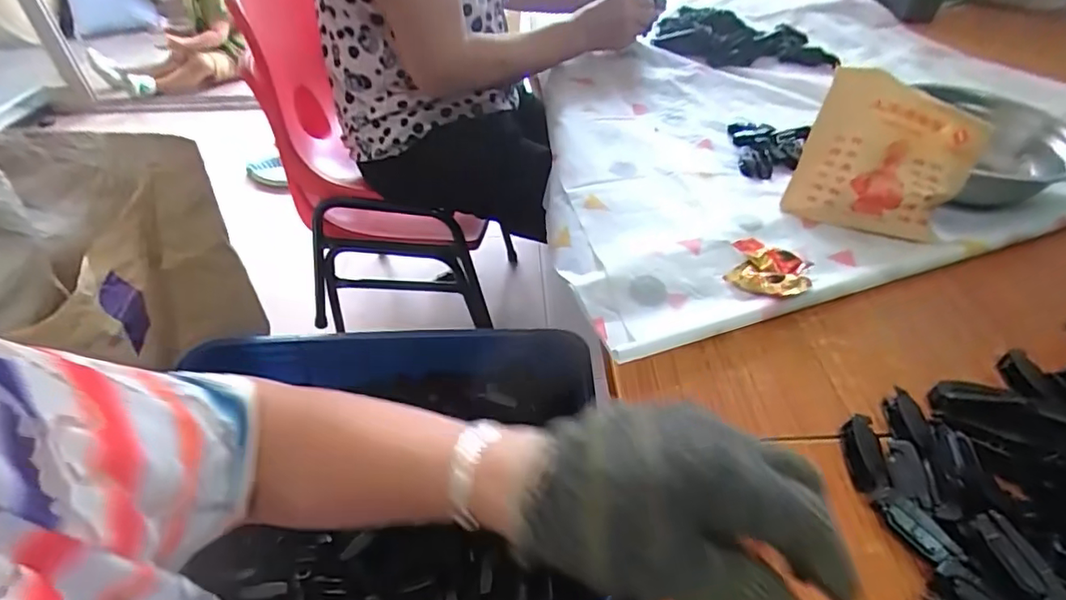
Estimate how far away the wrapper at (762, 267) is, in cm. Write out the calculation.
Endpoints: (732, 243), (811, 266)
Actual size ~ 7.2 cm
Size in pixels = sqrt((811 - 732)**2 + (266 - 243)**2) = 82 px
Focal length ~ 560 px
Depth = focal length * actual size / size in pixels = 560 * 7.2 / 82 = 49.2 cm
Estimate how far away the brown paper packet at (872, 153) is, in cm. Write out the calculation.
Endpoints: (880, 68), (815, 221)
Actual size ~ 15.4 cm
Size in pixels = sqrt((880 - 815)**2 + (221 - 68)**2) = 166 px
Depth = focal length * actual size / size in pixels = 560 * 15.4 / 166 = 52.0 cm
